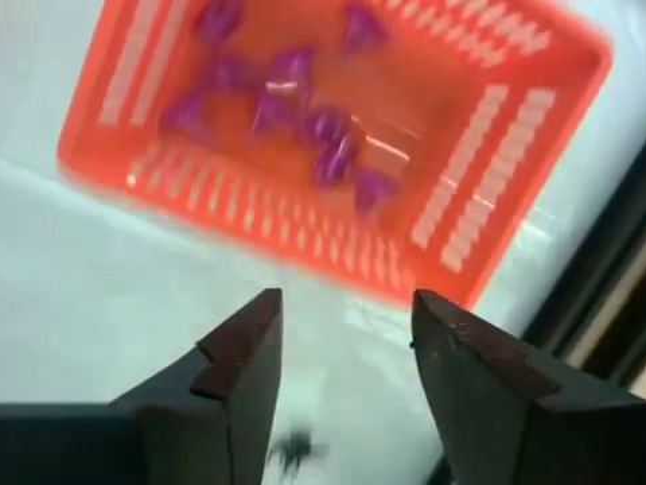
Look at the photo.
depth from camera for the spot at x=310, y=35
Use inches.

Depth: 7.1 inches.

Report the depth value at the orange-red basket at x=333, y=148. Use inches.

Looks like 7.7 inches.

From the camera, how far is the spot at x=26, y=309? Use inches.

Its depth is about 7.8 inches.

How much distance separates the camera from the spot at x=501, y=45? Use inches.

Estimated at 6.7 inches.

Tell me: the spot at x=584, y=233 or the spot at x=98, y=198, which is nearer the camera?

That's the spot at x=98, y=198.

Give me the range from the camera to the spot at x=592, y=85. Use inches.

Roughly 5.9 inches from the viewpoint.

Need depth of the spot at x=362, y=174 from the camera. Use inches.

Its depth is about 8.0 inches.

Checking: how far is the orange-red basket at x=333, y=148 from the spot at x=98, y=198? Use inches.

That's roughly 4.1 inches.

